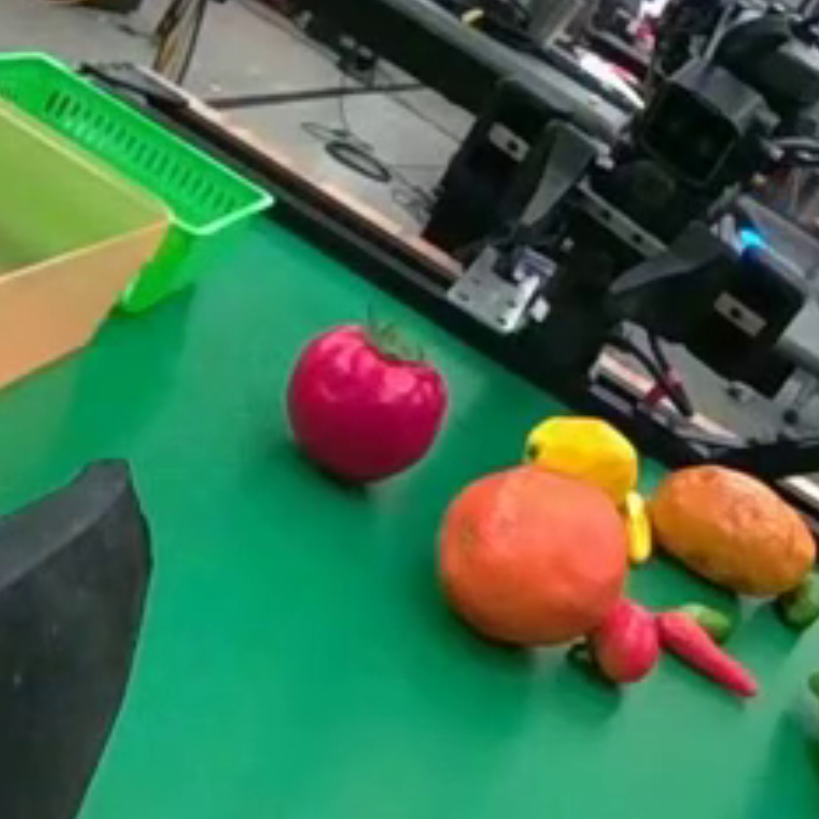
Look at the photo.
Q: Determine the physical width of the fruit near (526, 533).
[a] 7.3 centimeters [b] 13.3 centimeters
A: a
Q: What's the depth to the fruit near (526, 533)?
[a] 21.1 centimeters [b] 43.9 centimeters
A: b
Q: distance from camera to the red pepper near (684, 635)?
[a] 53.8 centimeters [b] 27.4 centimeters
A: a
